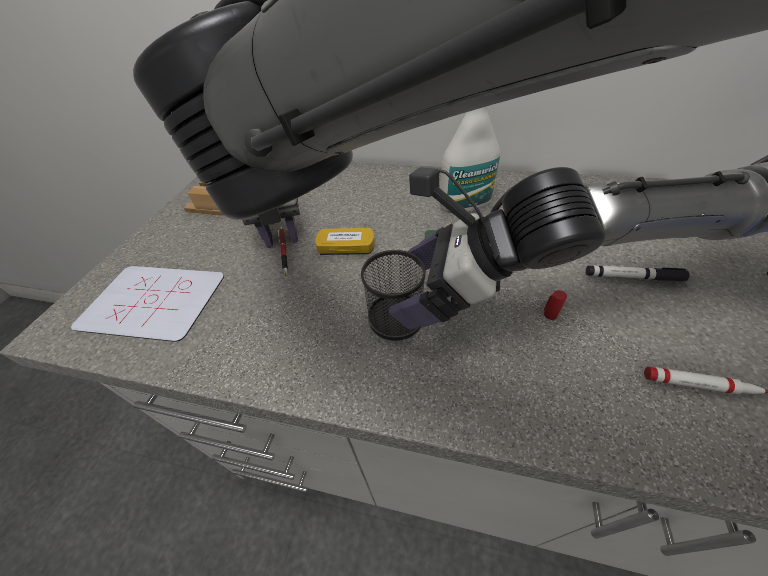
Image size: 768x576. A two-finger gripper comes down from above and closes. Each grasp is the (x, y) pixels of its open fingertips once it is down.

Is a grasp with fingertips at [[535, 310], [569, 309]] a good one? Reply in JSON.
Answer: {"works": true}

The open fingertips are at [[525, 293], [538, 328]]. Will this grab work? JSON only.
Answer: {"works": false, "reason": "misses"}

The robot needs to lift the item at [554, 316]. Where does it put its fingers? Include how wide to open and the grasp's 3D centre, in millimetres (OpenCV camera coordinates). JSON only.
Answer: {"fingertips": [[537, 303], [567, 315]], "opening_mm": 41, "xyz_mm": [236, 30, 472]}

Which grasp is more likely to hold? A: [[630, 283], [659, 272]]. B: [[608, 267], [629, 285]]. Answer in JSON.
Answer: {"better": "B", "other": "slips"}

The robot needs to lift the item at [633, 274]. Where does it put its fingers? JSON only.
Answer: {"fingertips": [[638, 264], [652, 291]]}

